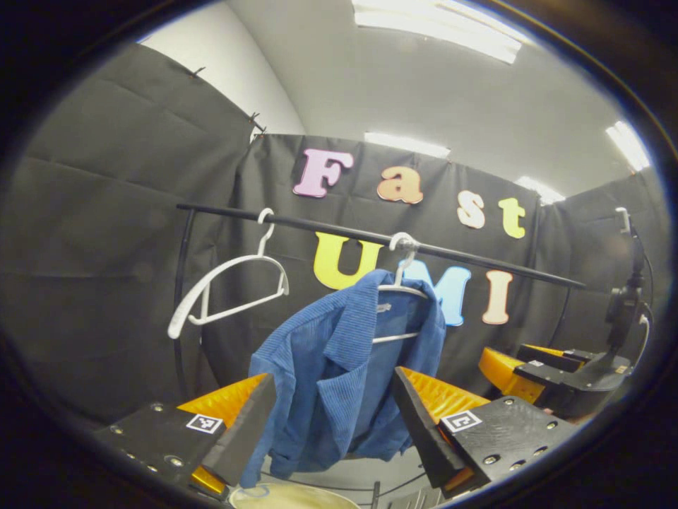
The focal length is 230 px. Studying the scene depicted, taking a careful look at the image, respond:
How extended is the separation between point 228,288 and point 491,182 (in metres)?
1.925

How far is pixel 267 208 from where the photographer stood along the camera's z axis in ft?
4.192

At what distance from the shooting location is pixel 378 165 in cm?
132.6

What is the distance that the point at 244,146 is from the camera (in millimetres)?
1337

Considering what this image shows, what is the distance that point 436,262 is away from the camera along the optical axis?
1227mm

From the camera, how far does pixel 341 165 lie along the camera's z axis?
1.318 metres

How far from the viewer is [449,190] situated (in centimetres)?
130.8

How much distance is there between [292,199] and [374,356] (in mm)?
1102

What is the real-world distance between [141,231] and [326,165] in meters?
1.129

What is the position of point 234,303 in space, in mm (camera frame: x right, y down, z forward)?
(-586, 310, 1140)

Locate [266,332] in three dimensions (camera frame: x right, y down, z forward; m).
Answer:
(-0.405, 0.498, 1.154)

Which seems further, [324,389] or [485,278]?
[485,278]

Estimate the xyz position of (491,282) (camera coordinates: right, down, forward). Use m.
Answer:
(0.943, 0.188, 1.159)

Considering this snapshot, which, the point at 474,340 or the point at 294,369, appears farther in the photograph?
the point at 474,340

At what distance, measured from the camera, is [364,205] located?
1294mm

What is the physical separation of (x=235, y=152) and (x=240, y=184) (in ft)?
0.930

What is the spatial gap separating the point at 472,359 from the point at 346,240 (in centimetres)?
118.0

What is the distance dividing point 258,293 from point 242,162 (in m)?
0.983

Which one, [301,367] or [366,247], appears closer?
[301,367]

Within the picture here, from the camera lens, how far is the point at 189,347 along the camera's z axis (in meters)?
0.979

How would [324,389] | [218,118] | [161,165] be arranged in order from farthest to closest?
[218,118]
[161,165]
[324,389]

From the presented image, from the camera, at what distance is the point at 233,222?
118.3cm

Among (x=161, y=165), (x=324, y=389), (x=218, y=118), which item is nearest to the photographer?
(x=324, y=389)
